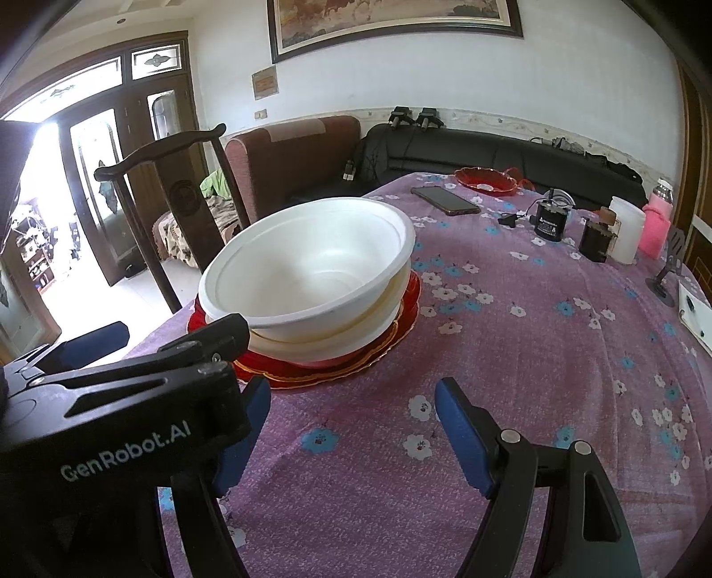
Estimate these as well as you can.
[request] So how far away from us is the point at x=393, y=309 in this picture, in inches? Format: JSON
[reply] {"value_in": 7.0}
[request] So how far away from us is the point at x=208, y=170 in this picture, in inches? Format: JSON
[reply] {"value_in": 108.8}
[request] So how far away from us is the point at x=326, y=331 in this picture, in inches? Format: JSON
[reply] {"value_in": 5.6}
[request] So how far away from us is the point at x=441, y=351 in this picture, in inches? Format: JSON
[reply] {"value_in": 8.7}
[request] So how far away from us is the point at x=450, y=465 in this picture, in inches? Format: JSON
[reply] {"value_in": 5.8}
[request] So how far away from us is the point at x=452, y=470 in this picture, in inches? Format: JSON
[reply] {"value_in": 5.7}
